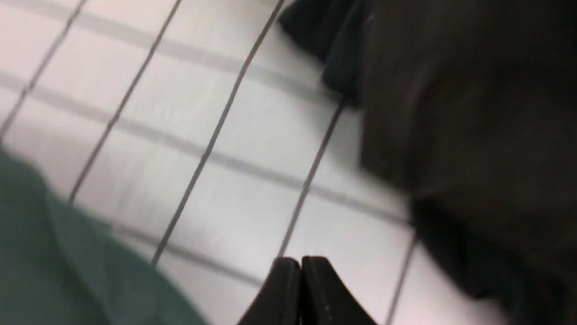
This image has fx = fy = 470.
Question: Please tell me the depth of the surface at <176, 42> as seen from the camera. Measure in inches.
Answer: 9.2 in.

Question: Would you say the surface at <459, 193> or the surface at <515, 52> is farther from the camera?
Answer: The surface at <459, 193>.

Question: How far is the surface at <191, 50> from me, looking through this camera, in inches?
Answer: 9.1 in.

